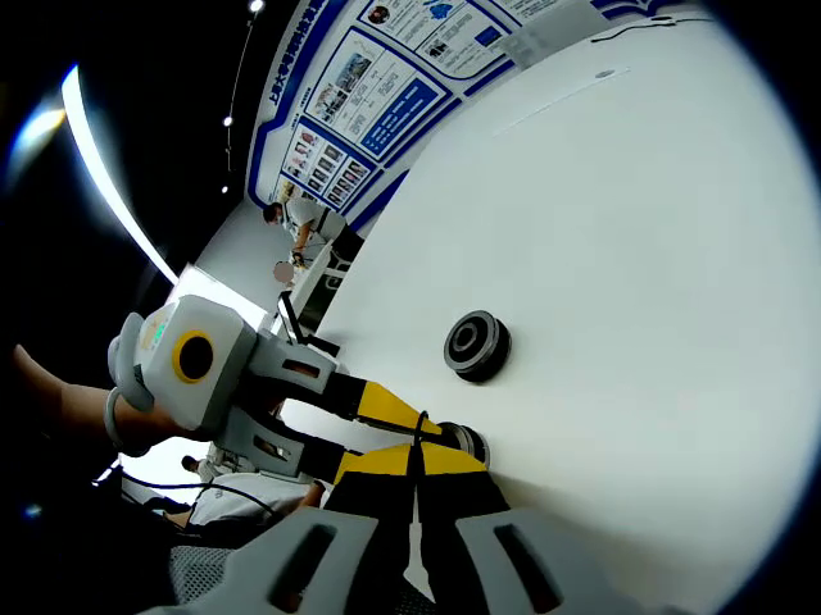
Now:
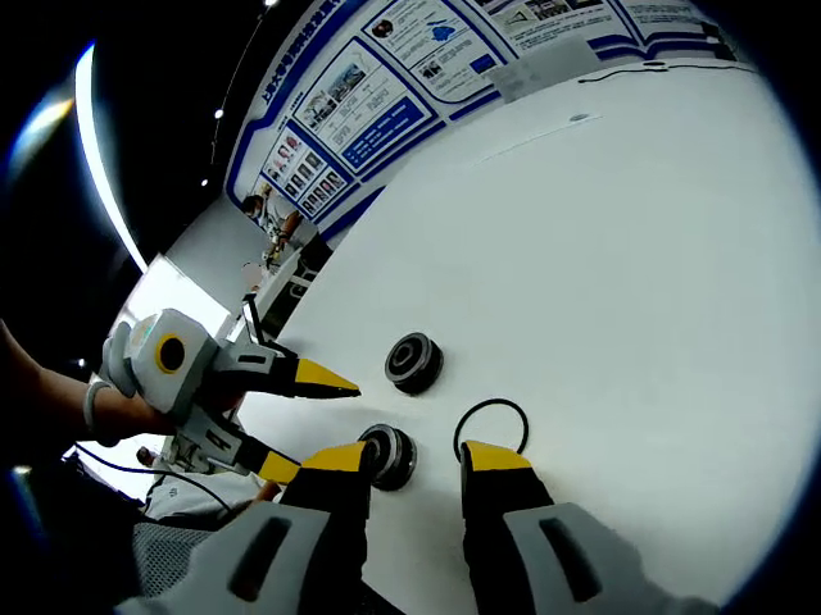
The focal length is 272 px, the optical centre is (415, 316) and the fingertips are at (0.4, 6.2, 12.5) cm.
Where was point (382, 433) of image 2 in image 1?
[449, 432]
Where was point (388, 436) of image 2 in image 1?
[455, 435]
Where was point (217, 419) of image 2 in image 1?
[265, 421]
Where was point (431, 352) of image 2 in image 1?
[499, 333]
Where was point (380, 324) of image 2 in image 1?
[431, 309]
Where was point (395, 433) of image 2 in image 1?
[463, 431]
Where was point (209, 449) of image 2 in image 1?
[260, 459]
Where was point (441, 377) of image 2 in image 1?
[512, 360]
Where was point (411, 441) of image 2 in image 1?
[481, 438]
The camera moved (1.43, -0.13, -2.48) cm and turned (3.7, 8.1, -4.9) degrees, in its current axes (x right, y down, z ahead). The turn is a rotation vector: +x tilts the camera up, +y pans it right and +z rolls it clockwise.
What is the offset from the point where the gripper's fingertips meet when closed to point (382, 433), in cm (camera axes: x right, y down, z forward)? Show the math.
In image 1: (449, 432)
Lens distortion: too large to triangulate
Depth by eye ≈ 16.0 cm
Right of the camera ≈ -2.1 cm
Down from the camera ≈ 7.4 cm
From the fingertips = (right, down, depth) − fingertips = (-2.1, 7.4, 16.0) − (0.4, 6.2, 12.5) = (-2.5, 1.2, 3.5) cm
Between the fingers? no
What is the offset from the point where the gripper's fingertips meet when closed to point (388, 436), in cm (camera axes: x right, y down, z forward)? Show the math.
In image 1: (455, 435)
Lens distortion: small
Without the rotation = (455, 435) rotated by (-3.7, -8.1, 4.9) degrees = (406, 457)
Shift in y = 457 − 436 = 21 px
Pixels from centre = 457 − 316 = 141 px
Depth = (focal length × move down − pixels from centre × move ahead) ÷ shift = (272 × (-0.13) − 141 × (-2.48)) ÷ 21 = (-35.36 − (-349.68)) ÷ 21 = 314.32 ÷ 21 = 15.0 cm
Right of the camera ≈ -1.6 cm
Down from the camera ≈ 7.1 cm
From the fingertips = (right, down, depth) − fingertips = (-1.6, 7.1, 15.0) − (0.4, 6.2, 12.5) = (-2.0, 0.9, 2.5) cm
Between the fingers? no
